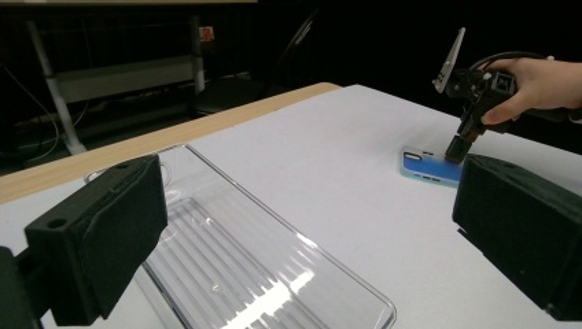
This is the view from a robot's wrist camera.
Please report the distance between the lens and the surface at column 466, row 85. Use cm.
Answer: 39.2 centimeters
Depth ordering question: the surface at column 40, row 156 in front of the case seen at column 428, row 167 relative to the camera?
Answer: No
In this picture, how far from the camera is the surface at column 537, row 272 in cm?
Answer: 7.0 centimeters
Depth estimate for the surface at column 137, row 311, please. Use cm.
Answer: 23.7 centimeters
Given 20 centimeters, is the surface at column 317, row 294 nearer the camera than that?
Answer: No
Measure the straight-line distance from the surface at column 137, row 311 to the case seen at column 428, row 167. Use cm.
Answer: 40.7 centimeters
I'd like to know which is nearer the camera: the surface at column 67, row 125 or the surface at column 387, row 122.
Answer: The surface at column 387, row 122
